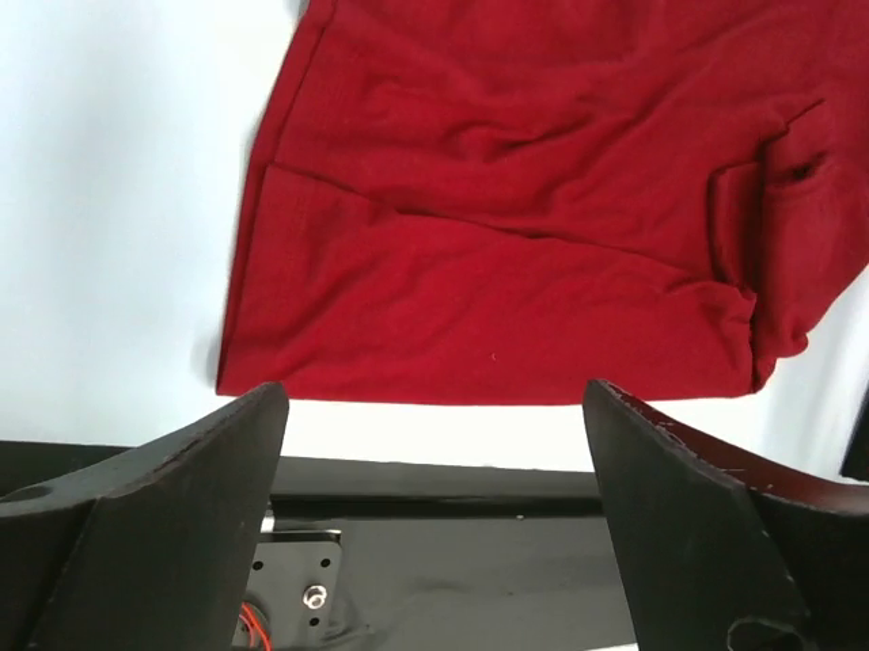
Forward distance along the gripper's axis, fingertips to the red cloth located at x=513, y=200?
19 centimeters.
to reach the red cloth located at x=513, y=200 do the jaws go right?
Yes.
